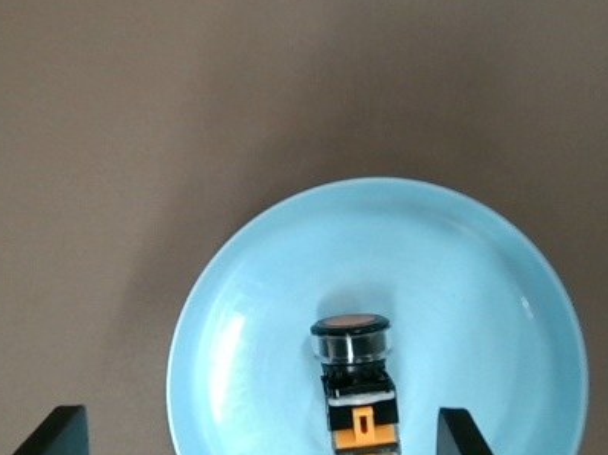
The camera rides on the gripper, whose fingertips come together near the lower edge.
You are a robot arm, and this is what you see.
wrist-cam fingertip alignment to the light blue plate at (x=413, y=252): Right: 6 cm, up: 4 cm
approach-axis distance from the gripper tips to the light blue plate at (x=413, y=252): 11 cm
